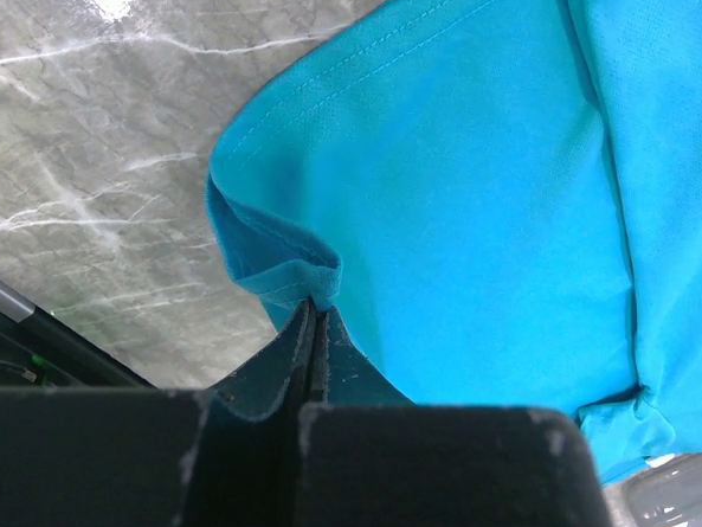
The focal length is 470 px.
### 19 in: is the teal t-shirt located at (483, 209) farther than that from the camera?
no

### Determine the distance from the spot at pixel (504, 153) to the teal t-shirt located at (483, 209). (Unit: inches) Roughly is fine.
A string stretched from the spot at pixel (504, 153) to the teal t-shirt located at (483, 209) would measure 1 in.

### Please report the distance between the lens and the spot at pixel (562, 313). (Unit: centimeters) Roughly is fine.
From the viewpoint of this photo, the spot at pixel (562, 313) is 30 cm away.

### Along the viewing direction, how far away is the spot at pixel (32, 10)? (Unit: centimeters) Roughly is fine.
Relative to the camera, the spot at pixel (32, 10) sits at a depth of 14 cm.

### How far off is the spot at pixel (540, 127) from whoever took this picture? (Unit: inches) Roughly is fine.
The spot at pixel (540, 127) is at a depth of 8 in.

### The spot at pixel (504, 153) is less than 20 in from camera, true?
yes

